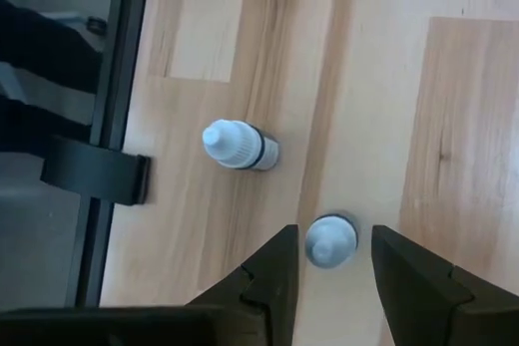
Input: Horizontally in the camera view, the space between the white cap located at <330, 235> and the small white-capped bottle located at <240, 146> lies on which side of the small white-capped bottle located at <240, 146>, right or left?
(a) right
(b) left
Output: (a) right
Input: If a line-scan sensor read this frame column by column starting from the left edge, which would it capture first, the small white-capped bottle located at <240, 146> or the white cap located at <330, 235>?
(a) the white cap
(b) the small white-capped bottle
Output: (b) the small white-capped bottle
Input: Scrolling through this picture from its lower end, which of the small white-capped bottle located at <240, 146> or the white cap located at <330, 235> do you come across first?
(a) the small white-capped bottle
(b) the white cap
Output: (b) the white cap
